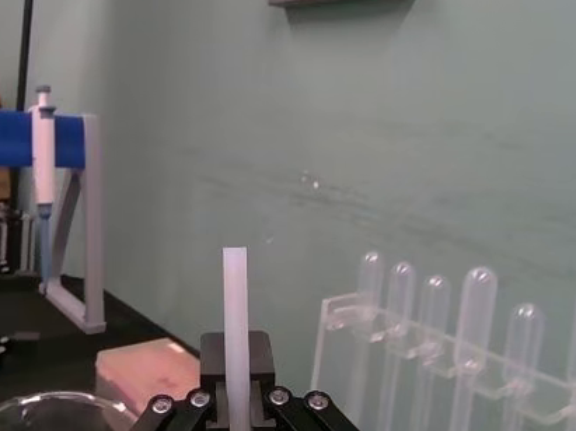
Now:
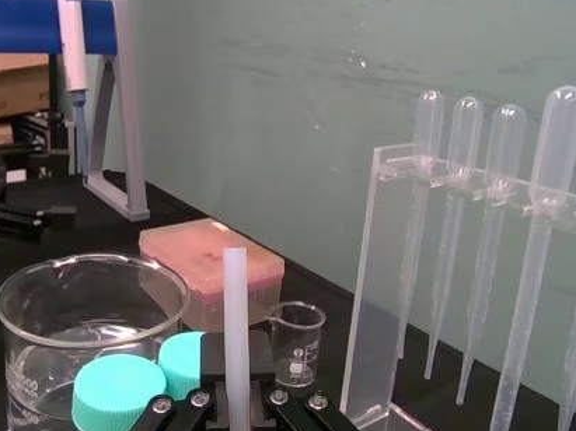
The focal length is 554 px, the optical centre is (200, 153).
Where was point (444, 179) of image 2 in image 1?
[384, 334]
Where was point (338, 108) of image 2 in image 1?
[291, 224]
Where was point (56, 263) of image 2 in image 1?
[22, 401]
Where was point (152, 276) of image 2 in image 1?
[116, 418]
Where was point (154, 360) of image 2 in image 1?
out of view
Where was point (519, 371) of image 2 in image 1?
out of view
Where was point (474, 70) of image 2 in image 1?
[415, 200]
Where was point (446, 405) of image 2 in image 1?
out of view
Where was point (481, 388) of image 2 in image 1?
out of view
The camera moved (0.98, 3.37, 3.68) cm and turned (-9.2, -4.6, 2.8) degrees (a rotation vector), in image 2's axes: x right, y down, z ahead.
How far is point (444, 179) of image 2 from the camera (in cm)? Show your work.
Match in image 1: (384, 334)
Lens distortion: small
Without the rotation = (384, 334) rotated by (9.2, 4.6, -2.8) degrees = (433, 234)
Shift in y = 234 − 179 = 55 px
Pixels from centre = 234 − 153 = 81 px
Depth = (focal length × move down − pixels from centre × move ahead) / shift = (554 × 3.37 − 81 × 3.68) / 55 = (1866.98 − 298.08) / 55 = 1568.9 / 55 = 28.5 cm
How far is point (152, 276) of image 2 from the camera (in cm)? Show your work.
Match in image 1: (116, 418)
Lens distortion: small
Without the rotation = (116, 418) rotated by (9.2, 4.6, -2.8) degrees = (175, 317)
Shift in y = 317 − 276 = 41 px
Pixels from centre = 317 − 153 = 164 px
Depth = (focal length × move down − pixels from centre × move ahead) / shift = (554 × 3.37 − 164 × 3.68) / 41 = (1866.98 − 603.52) / 41 = 1263.46 / 41 = 30.8 cm
